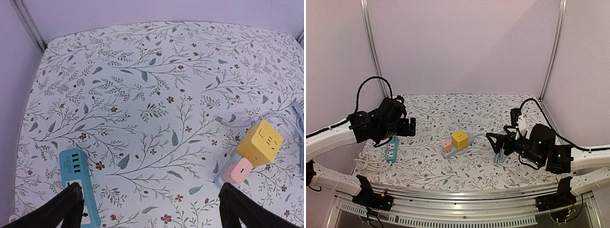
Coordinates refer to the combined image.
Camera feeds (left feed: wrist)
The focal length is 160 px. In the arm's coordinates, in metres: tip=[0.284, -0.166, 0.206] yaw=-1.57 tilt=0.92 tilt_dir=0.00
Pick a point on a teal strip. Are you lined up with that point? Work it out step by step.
Teal strip: pixel (72, 160)
Spot straight below the gripper: (150, 192)
Offset right in the image ~ -0.148 m
Offset up in the image ~ 0.048 m
Image right, in the arm's axes = (cos(yaw), sin(yaw)) = (cos(-1.57), sin(-1.57)) = (0.001, -1.000)
Image up, in the arm's axes = (-sin(yaw), cos(yaw)) = (1.000, 0.001)
Move = offset right * image right + offset up * image up = -0.148 * (0.001, -1.000) + 0.048 * (1.000, 0.001) = (0.048, 0.148) m
New position = tip + move = (0.284, -0.166) + (0.048, 0.148) = (0.332, -0.018) m
Distance to move = sqrt(0.048**2 + 0.148**2) = 0.156 m
Lined up (within 0.02 m)? 0.156 >= 0.02, so no
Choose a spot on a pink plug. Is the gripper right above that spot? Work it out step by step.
Pink plug: pixel (236, 171)
Spot straight below the gripper: (150, 192)
Offset right in the image ~ 0.137 m
Offset up in the image ~ 0.023 m
Image right, in the arm's axes = (cos(yaw), sin(yaw)) = (cos(-1.57), sin(-1.57)) = (0.001, -1.000)
Image up, in the arm's axes = (-sin(yaw), cos(yaw)) = (1.000, 0.001)
Move = offset right * image right + offset up * image up = 0.137 * (0.001, -1.000) + 0.023 * (1.000, 0.001) = (0.023, -0.137) m
New position = tip + move = (0.284, -0.166) + (0.023, -0.137) = (0.307, -0.303) m
Distance to move = sqrt(0.023**2 + (-0.137)**2) = 0.139 m
Lined up (within 0.02 m)? 0.139 >= 0.02, so no
